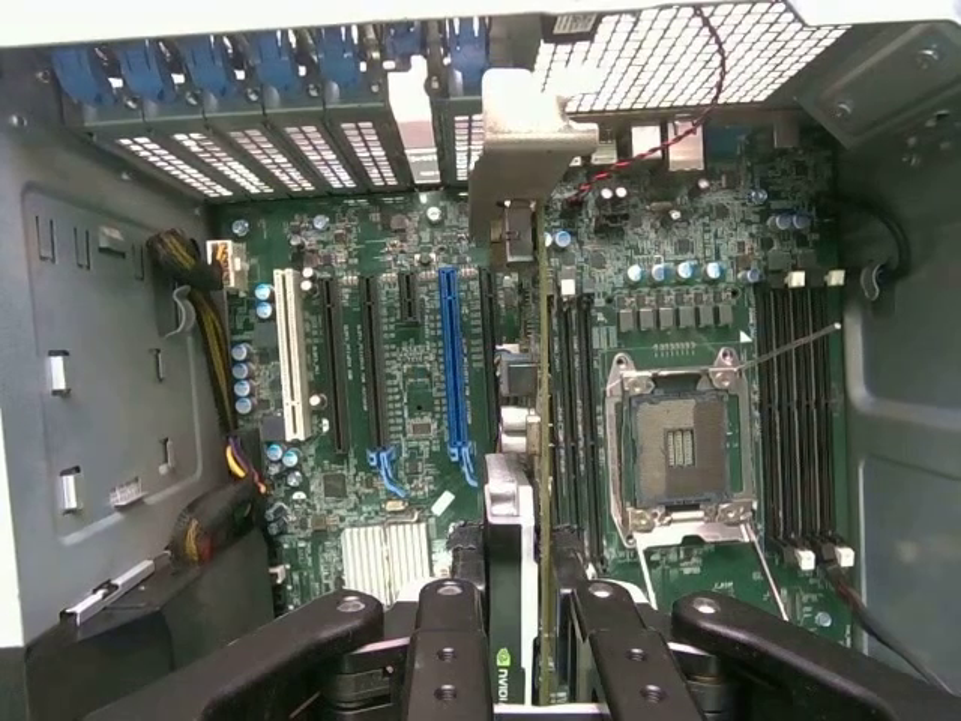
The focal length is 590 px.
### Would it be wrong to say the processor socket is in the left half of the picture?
yes

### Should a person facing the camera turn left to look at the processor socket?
yes

